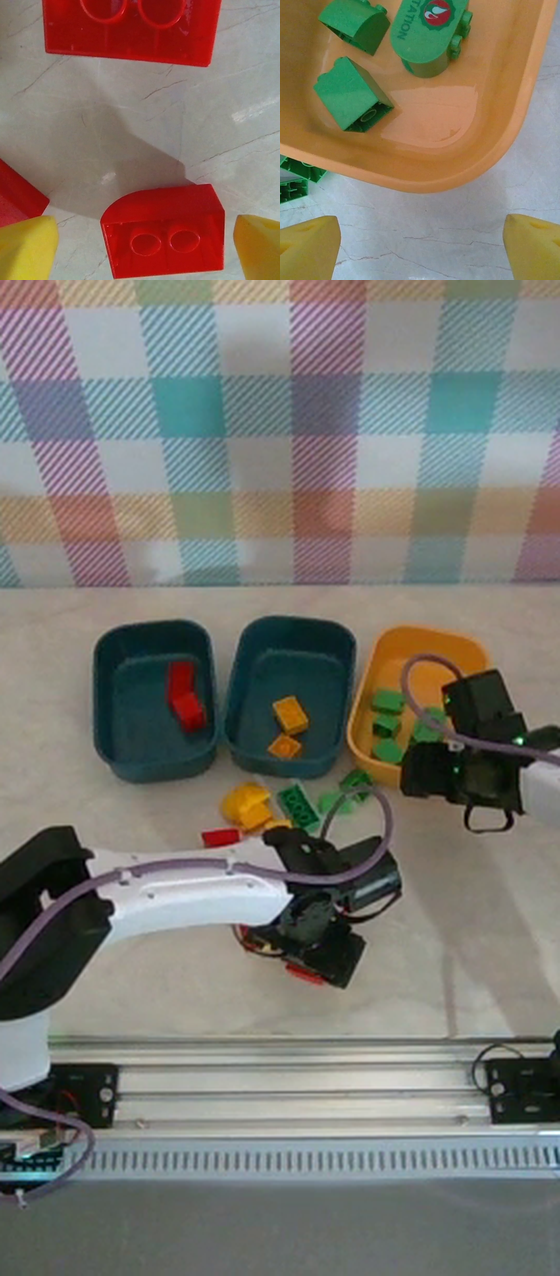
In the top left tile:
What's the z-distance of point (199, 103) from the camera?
Roughly 94 millimeters
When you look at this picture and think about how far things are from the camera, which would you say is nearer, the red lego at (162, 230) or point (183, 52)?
Point (183, 52)
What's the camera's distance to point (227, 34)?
Roughly 85 millimeters
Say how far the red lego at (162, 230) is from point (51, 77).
Roughly 75 millimeters
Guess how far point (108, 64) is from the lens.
Roughly 89 millimeters
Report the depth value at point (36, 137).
Roughly 101 millimeters
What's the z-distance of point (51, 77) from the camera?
Roughly 91 millimeters
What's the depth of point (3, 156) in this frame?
Roughly 104 millimeters
